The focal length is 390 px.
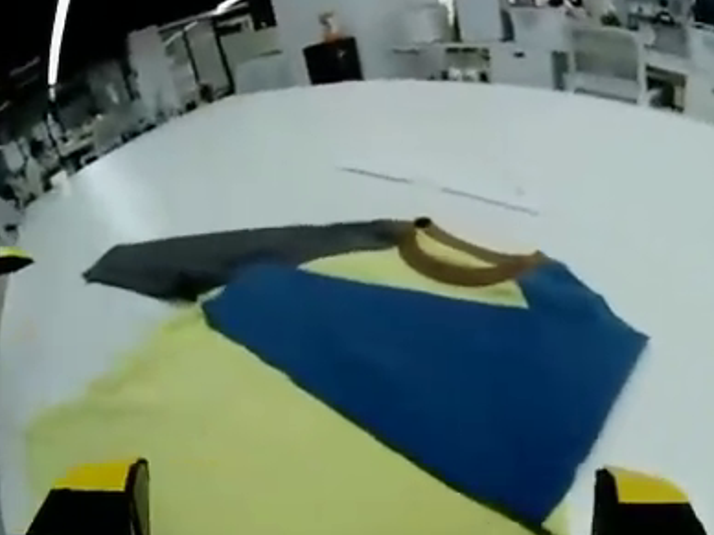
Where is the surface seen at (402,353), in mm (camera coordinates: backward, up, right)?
(-249, -56, 29)

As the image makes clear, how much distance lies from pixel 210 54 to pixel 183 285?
19.241 ft

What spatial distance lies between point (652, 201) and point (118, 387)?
57.4 cm

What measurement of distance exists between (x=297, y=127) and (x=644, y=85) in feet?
5.990

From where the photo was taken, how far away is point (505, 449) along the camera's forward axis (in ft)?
0.584

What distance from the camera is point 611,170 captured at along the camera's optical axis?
0.424 meters

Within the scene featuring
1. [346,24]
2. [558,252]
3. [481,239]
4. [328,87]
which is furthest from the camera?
[346,24]

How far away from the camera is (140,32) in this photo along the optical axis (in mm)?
4066

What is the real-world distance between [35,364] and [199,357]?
0.254m

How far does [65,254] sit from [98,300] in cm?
28.4

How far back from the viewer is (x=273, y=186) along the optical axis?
56.2 cm

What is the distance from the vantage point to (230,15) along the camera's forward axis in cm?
440.4

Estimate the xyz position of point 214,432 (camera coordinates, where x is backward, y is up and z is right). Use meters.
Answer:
(-0.229, -0.108, -0.095)

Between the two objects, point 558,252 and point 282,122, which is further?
point 282,122

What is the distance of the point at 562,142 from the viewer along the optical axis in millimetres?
521

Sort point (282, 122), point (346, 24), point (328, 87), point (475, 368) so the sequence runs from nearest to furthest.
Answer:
point (475, 368) → point (282, 122) → point (328, 87) → point (346, 24)

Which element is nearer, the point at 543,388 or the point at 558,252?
the point at 543,388

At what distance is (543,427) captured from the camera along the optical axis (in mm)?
182

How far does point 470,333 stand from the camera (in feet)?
0.823

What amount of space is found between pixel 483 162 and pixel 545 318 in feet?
1.013

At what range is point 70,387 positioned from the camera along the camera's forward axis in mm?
289

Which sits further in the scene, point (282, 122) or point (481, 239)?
point (282, 122)

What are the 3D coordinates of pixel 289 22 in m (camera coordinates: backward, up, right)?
(-2.857, 2.118, -0.583)
